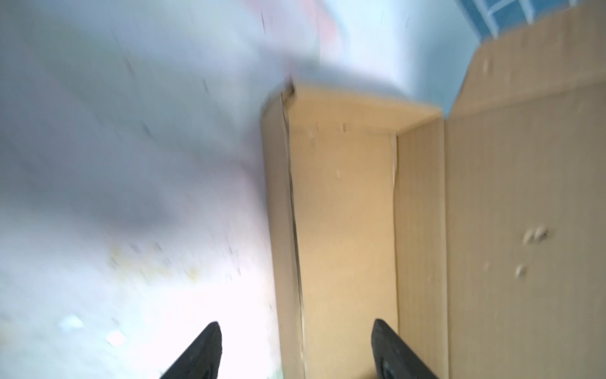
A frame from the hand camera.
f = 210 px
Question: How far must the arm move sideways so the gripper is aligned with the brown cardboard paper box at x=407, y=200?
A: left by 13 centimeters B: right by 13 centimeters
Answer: B

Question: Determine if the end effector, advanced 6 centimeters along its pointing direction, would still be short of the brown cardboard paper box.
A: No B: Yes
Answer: B

